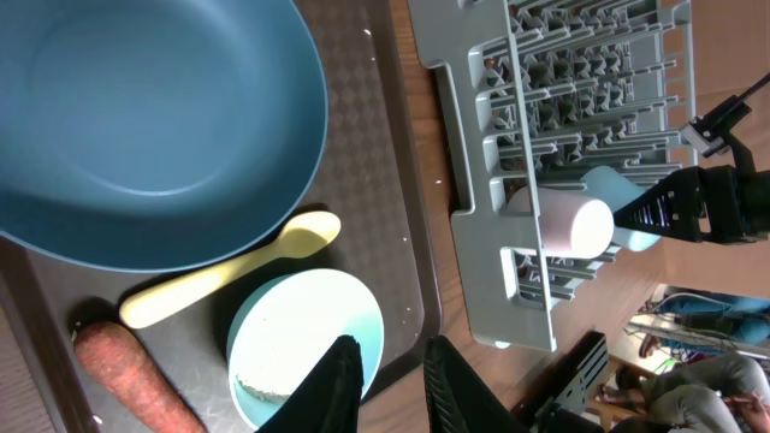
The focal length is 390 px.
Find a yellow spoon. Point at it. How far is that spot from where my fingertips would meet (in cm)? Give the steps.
Where the fingertips would meet: at (384, 355), depth ≈ 9.5 cm
Yellow spoon: at (311, 229), depth ≈ 30.9 cm
Ahead = object depth − fingertip depth = 30.9 − 9.5 = 21.4 cm
Right of the fingertips ≈ -6.0 cm
Down from the fingertips ≈ -2.4 cm
Distance = √(ahead² + right² + down²) = √(21.4² + (-6.0)² + (-2.4)²) = 22.4 cm
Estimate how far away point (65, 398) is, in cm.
22.6
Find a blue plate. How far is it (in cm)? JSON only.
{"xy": [164, 107], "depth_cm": 25.1}
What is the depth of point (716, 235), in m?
0.35
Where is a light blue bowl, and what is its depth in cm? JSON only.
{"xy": [317, 300], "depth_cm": 30.8}
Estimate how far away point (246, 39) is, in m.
0.27
